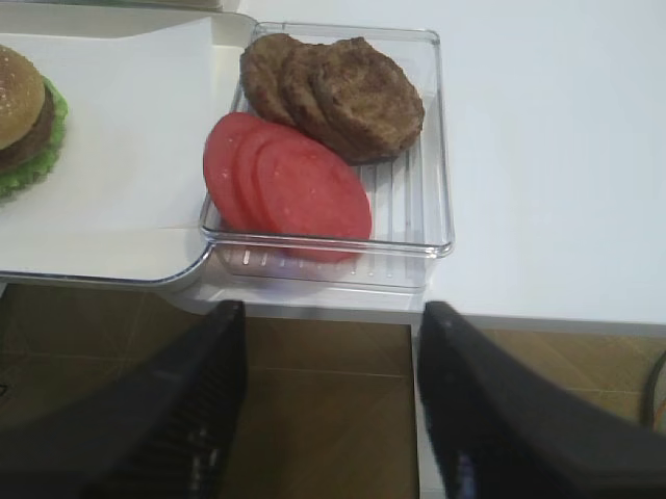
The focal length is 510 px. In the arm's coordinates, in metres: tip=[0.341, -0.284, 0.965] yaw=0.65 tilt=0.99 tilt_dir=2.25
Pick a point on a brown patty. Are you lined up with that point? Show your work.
Brown patty: at (24, 150)
Where the gripper would land if lowered vertically: (346, 463)
Offset right in the picture ≈ -0.195 m
Offset up in the picture ≈ 0.172 m
Picture right, in the arm's axes = (cos(yaw), sin(yaw)) = (cos(0.65), sin(0.65)) = (0.796, 0.605)
Picture up, in the arm's axes = (-sin(yaw), cos(yaw)) = (-0.605, 0.796)
Move = offset right × picture right + offset up × picture up = -0.195 × (0.796, 0.605) + 0.172 × (-0.605, 0.796) = (-0.259, 0.019) m
Goal = tip + move = (0.341, -0.284) + (-0.259, 0.019) = (0.082, -0.265) m
Distance to move = √((-0.259)² + 0.019²) = 0.260 m
Lined up (within 0.02 m)? 0.260 ≥ 0.02, so no
